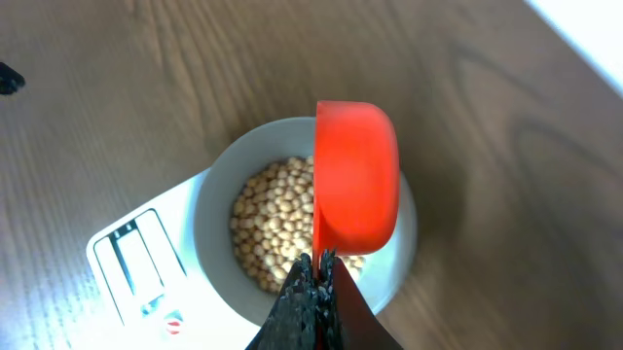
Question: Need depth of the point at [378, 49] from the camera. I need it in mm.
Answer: ~301mm

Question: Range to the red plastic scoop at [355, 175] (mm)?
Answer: ~105mm

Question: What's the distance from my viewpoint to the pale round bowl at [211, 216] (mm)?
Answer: ~187mm

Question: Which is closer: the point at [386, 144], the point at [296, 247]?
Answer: the point at [386, 144]

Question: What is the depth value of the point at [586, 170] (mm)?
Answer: ~268mm

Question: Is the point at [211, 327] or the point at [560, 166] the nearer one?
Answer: the point at [211, 327]

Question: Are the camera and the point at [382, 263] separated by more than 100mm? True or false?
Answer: true

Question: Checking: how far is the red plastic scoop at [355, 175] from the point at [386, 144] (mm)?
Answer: ~17mm

